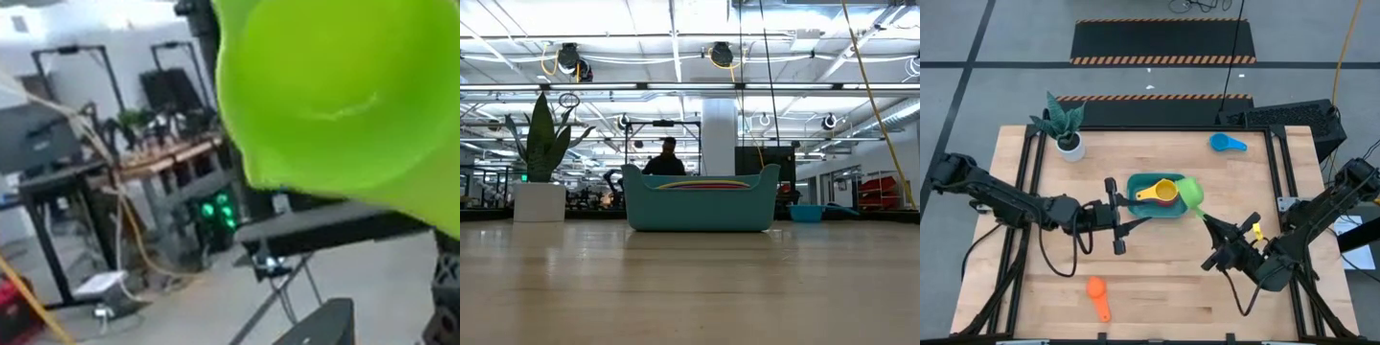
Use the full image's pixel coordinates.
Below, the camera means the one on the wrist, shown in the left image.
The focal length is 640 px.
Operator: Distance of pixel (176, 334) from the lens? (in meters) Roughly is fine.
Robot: 3.5 metres
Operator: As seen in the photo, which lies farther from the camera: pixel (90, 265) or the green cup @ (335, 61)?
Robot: Pixel (90, 265)
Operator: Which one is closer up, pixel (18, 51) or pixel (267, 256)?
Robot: Pixel (267, 256)
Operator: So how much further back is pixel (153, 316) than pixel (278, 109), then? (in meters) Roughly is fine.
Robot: 3.8 metres
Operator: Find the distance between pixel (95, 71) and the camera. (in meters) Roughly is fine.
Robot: 5.2 metres
